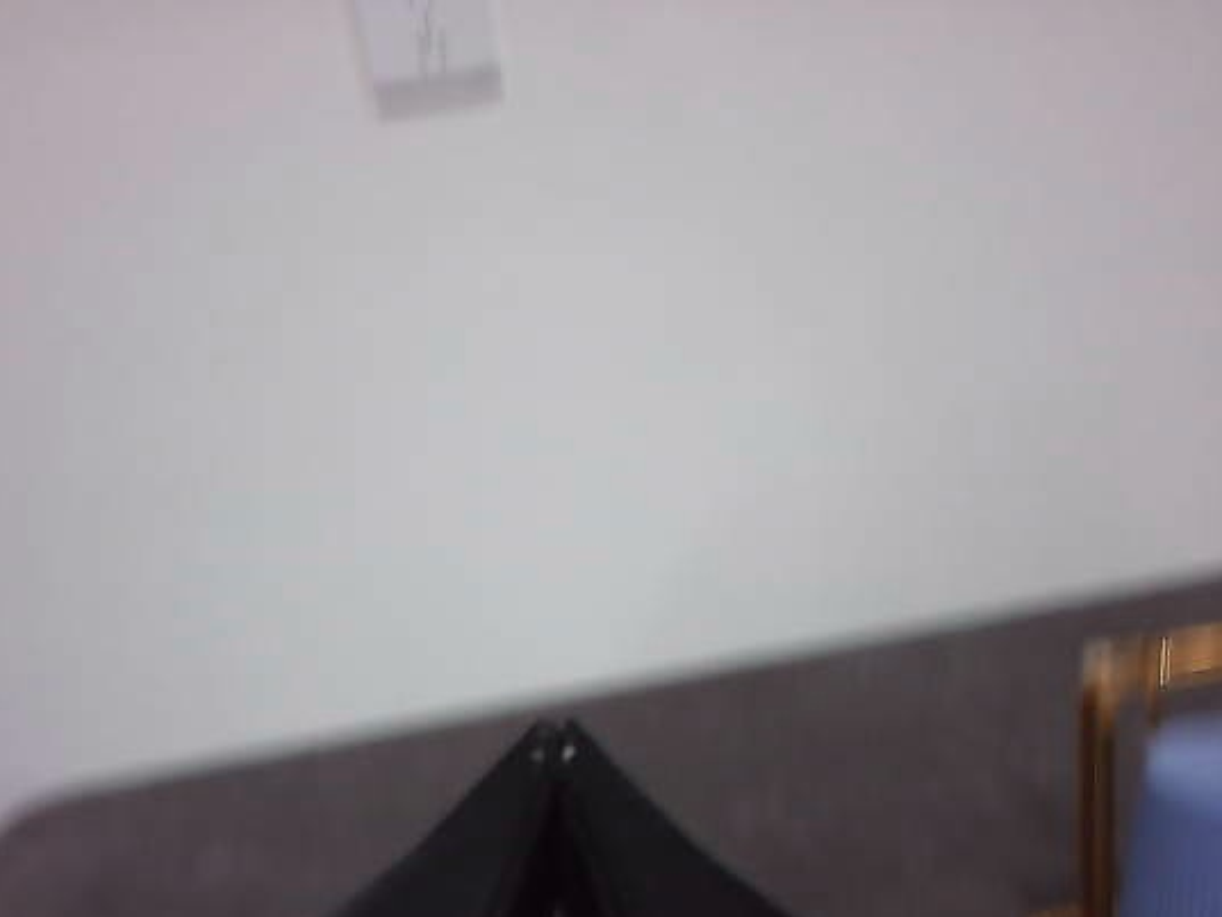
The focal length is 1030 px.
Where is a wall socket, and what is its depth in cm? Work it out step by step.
Pixel: (426, 48)
Edge pixels: (359, 61), (494, 43)
Span in the image = sqrt((494 - 359)^2 + (61 - 43)^2) = 136 px
Actual span: about 8.9 cm
Depth = focal length * actual span / span in the image = 1030 * 8.9 / 136 = 67.4 cm
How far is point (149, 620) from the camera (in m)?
0.775
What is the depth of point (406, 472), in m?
0.756
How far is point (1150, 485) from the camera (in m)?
0.806
